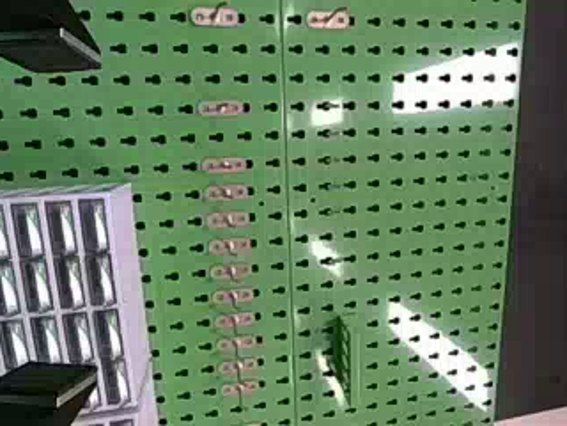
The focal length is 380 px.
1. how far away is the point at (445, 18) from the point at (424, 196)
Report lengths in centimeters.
about 33.9 cm
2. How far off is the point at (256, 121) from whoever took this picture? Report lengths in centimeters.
about 68.7 cm
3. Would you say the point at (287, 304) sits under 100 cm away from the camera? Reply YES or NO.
YES
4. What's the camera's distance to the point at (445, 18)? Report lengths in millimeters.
about 721 mm
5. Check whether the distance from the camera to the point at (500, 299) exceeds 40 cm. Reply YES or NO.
YES
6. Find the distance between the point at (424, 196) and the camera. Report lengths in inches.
about 30.6 in
